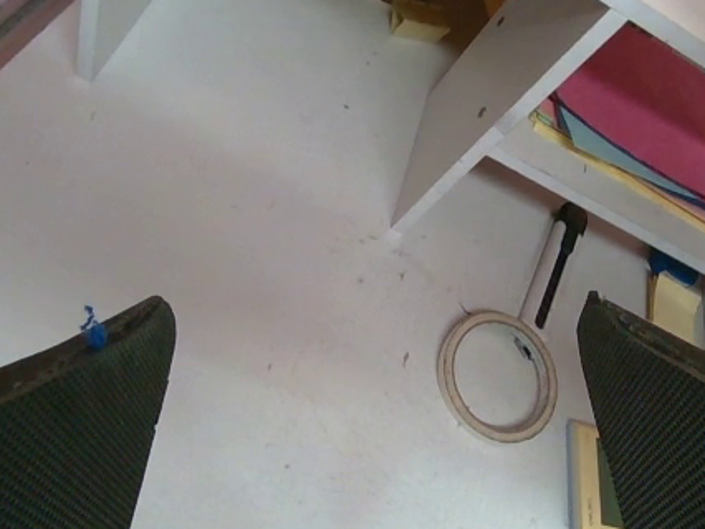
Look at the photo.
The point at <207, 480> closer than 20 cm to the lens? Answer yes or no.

no

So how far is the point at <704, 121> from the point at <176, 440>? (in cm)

about 44.3 cm

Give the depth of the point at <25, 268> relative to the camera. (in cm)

about 38.3 cm

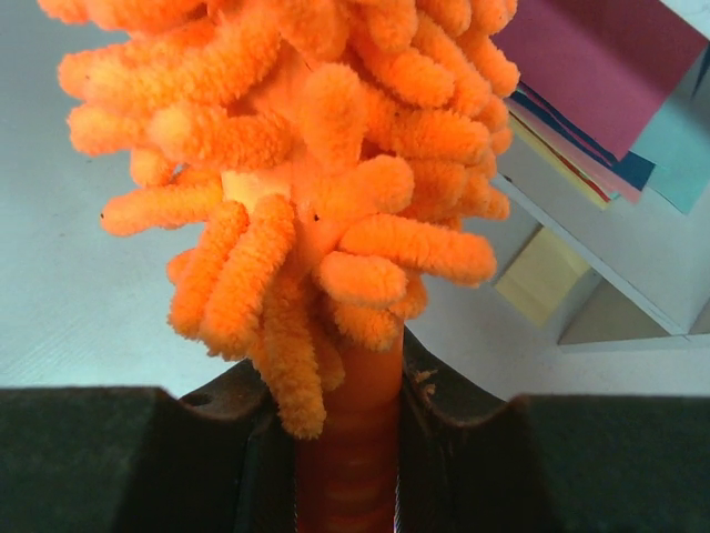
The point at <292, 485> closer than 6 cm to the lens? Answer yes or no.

no

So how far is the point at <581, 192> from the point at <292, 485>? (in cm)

about 22.4 cm

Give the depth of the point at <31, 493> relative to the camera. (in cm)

about 2.9 cm

